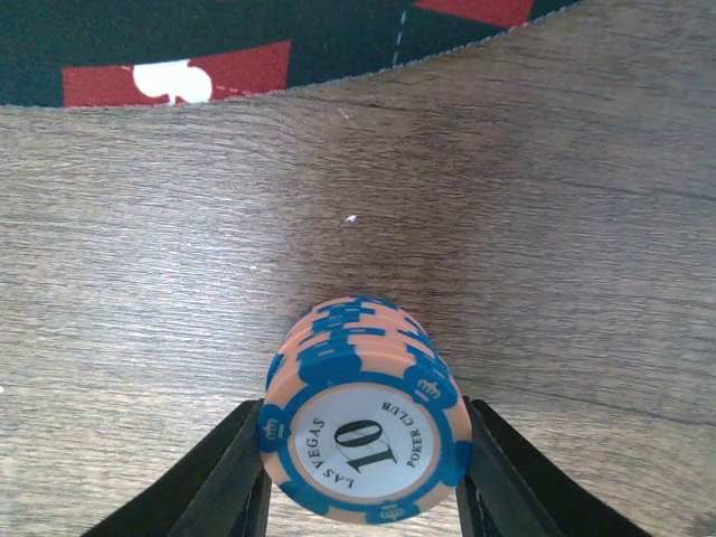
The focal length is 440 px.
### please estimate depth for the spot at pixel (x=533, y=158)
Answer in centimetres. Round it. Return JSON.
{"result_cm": 9}

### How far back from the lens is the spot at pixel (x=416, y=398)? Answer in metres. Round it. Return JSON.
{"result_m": 0.08}

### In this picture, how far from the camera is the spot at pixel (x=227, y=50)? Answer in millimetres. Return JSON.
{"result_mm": 84}

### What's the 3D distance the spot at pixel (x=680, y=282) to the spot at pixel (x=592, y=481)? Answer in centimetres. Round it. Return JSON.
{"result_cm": 6}

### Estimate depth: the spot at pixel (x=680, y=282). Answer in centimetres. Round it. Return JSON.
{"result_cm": 10}

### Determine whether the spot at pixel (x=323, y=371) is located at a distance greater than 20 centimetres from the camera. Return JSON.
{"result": false}

